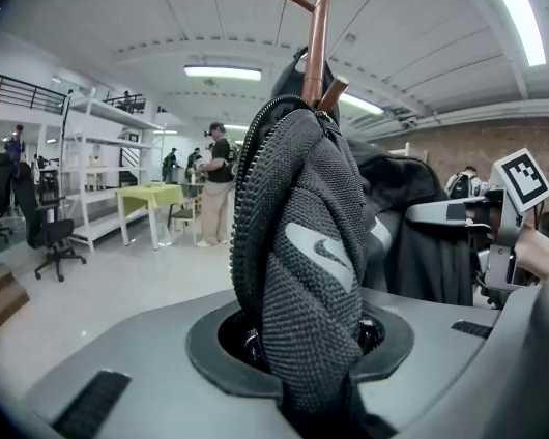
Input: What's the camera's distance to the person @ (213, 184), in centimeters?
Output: approximately 187.6 cm
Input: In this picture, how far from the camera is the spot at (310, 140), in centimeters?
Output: approximately 7.4 cm
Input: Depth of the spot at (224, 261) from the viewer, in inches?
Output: approximately 72.1 in
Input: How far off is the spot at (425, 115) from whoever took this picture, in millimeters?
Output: approximately 1826 mm
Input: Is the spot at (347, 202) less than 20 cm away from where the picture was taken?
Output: yes
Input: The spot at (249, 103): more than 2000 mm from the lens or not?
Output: yes
